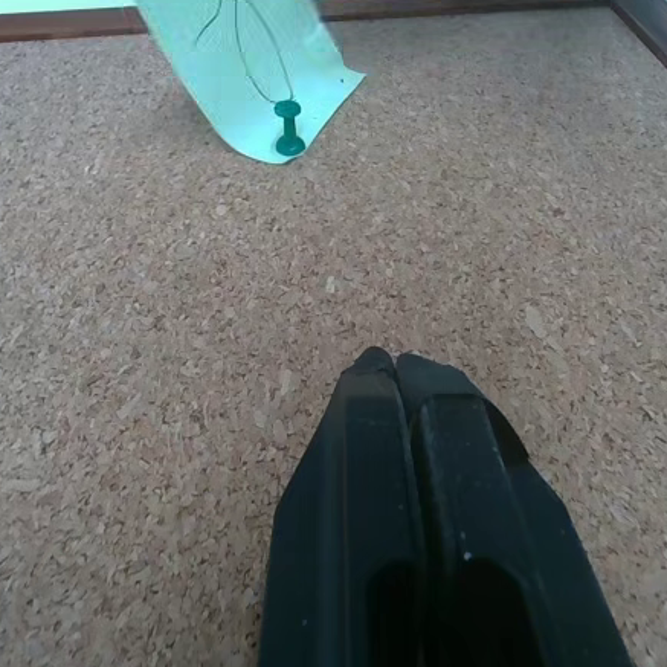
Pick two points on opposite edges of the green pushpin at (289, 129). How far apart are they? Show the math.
Physical span ≈ 1.4 cm
Endpoints: (288, 99), (291, 156)
Apparent span = √((291 − 288)² + (156 − 99)²) = 57 px
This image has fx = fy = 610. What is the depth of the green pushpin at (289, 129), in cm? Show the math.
Depth = focal length × physical span / apparent span = 610 × 1.4 / 57 = 15.0 cm
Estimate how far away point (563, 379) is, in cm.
11.0
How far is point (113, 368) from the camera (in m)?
0.113
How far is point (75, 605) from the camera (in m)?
0.086
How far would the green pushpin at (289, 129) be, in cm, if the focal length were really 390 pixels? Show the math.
Depth = focal length × physical span / apparent span = 390 × 1.4 / 57 = 9.6 cm
